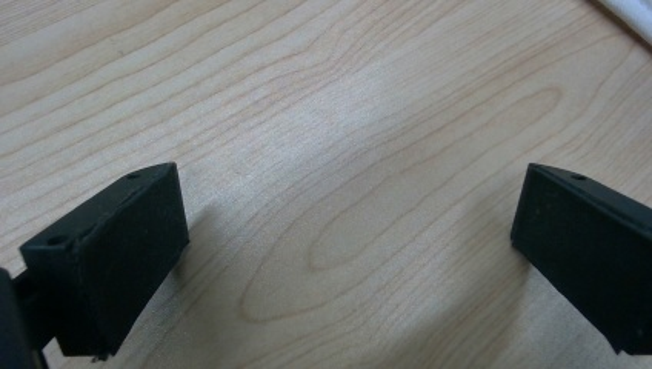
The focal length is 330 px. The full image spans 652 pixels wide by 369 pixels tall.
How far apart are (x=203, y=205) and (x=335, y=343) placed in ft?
0.18

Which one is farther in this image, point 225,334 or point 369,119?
point 369,119

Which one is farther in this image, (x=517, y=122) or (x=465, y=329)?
(x=517, y=122)

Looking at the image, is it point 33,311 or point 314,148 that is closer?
point 33,311

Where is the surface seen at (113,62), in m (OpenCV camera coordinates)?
(-0.076, -0.044, 0.118)

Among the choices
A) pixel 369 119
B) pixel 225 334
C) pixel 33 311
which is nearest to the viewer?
pixel 33 311

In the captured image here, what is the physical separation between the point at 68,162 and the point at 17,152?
0.02 m

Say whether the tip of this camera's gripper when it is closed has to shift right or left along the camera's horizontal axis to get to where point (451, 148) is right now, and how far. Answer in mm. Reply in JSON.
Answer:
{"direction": "right", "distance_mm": 30}

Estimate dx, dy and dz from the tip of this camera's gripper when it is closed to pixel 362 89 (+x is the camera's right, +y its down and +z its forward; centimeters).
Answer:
(0.3, -3.5, 0.3)

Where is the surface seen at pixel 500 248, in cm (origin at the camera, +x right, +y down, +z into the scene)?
(5.0, 1.8, 9.6)

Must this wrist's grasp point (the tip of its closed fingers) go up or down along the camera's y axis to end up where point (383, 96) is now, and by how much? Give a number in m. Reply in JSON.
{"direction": "up", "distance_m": 0.032}

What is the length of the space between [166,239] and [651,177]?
142mm

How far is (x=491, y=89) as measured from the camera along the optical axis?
0.380ft

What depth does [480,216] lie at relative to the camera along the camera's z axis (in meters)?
0.10

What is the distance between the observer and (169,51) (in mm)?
120

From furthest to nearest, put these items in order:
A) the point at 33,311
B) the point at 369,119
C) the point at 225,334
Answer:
the point at 369,119, the point at 225,334, the point at 33,311

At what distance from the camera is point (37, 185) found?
0.10m

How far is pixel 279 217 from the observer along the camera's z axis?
0.10m

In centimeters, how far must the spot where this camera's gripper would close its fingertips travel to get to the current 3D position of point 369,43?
5.5

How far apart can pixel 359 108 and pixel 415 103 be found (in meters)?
0.02

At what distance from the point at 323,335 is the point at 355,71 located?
0.09 m

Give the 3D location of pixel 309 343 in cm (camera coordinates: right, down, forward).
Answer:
(-0.4, 4.1, 8.7)

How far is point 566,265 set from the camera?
6.9 cm

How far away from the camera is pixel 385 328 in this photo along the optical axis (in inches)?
3.46

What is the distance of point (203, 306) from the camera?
8.9 centimetres

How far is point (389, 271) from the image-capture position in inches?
3.68

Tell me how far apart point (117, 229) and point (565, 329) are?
0.359 ft
